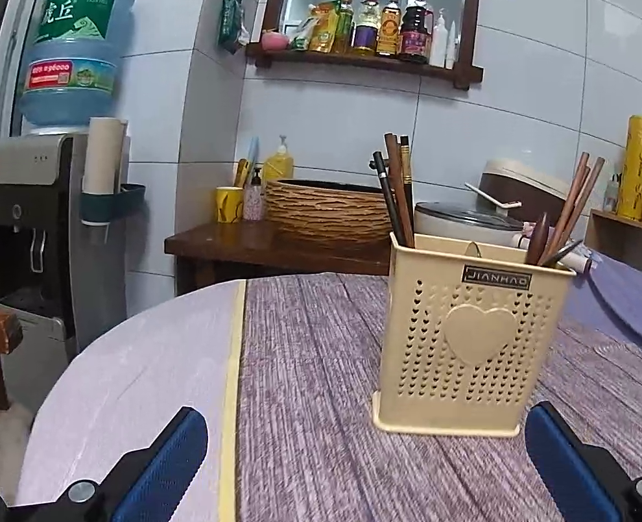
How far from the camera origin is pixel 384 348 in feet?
0.99

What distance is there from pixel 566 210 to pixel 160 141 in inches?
37.13

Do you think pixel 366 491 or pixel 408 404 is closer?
pixel 366 491

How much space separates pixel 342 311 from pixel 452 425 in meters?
0.28

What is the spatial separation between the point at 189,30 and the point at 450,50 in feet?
2.62

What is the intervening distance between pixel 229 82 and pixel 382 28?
20.01 inches

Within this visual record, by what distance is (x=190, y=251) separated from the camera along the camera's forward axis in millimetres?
927

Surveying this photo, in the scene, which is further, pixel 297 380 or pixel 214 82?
pixel 214 82

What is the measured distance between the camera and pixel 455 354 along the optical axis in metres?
0.28

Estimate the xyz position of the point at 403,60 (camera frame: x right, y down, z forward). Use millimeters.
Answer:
(236, -627, 1106)

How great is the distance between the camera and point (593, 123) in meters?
1.13

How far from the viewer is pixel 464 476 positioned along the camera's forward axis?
25.1 cm

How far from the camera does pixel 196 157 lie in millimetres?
1050

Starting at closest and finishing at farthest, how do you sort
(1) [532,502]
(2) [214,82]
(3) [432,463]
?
1. (1) [532,502]
2. (3) [432,463]
3. (2) [214,82]

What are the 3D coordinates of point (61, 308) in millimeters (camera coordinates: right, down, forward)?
(-611, 95, 782)

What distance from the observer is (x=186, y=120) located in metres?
0.95

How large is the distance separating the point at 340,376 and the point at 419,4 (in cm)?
118.0

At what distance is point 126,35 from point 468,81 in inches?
41.05

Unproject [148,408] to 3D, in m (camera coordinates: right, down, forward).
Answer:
(-0.152, 0.121, 0.303)

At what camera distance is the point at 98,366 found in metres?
0.35

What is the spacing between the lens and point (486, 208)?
3.397ft

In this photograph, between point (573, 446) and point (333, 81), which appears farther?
point (333, 81)

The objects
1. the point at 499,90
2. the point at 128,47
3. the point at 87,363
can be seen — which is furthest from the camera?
the point at 499,90
